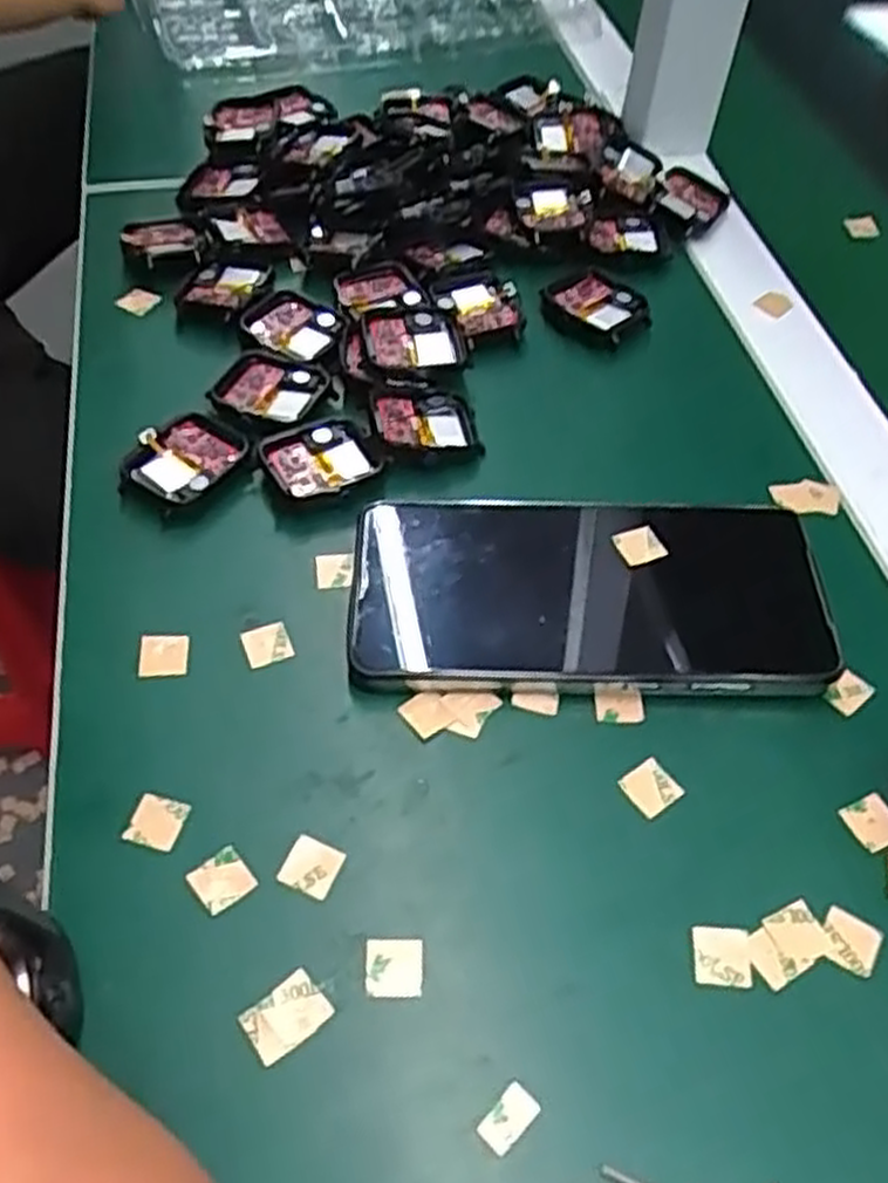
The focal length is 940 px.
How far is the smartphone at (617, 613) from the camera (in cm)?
33.3
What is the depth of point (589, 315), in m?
0.432
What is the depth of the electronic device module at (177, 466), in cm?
36.6
